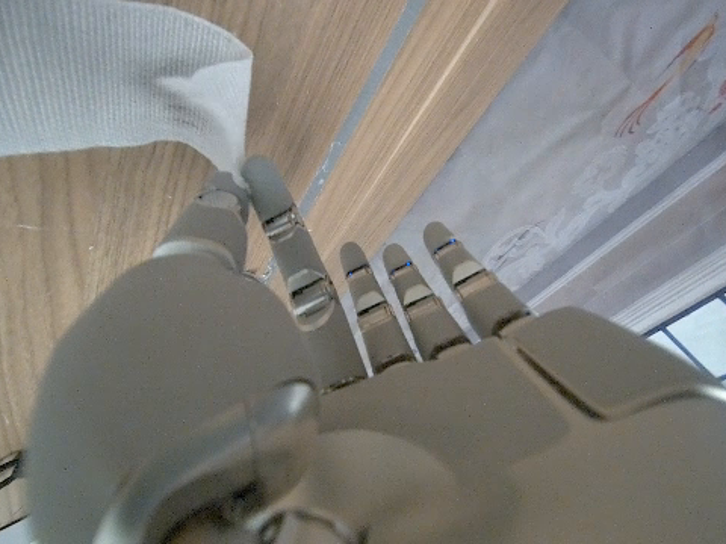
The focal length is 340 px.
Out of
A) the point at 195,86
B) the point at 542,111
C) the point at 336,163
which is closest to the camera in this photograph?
the point at 195,86

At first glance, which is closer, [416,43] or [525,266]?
[416,43]

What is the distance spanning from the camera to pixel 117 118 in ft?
0.438

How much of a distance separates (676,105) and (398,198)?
29.8 cm

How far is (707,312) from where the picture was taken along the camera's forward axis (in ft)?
1.151

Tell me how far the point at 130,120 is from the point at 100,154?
0.77 inches

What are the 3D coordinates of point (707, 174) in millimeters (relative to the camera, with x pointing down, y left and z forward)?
(-88, -340, 350)

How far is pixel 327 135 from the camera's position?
0.799 ft

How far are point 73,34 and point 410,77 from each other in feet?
0.717

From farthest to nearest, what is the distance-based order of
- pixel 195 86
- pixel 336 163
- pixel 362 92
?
pixel 336 163 > pixel 362 92 > pixel 195 86

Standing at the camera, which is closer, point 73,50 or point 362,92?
point 73,50

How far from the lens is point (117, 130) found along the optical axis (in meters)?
0.137

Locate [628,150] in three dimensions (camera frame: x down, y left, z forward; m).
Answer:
(-0.122, -0.289, 0.382)

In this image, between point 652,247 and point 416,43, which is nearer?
point 416,43

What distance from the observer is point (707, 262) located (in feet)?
1.137

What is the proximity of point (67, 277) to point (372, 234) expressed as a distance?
1.191ft

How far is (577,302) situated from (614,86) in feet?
0.735

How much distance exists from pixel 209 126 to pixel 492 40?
294mm

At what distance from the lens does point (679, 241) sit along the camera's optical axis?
35.7 centimetres

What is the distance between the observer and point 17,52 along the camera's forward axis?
101 mm

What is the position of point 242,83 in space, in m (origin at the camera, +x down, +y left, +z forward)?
(-0.073, 0.051, 0.142)

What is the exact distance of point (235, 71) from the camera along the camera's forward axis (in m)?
0.138

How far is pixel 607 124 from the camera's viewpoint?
392 mm
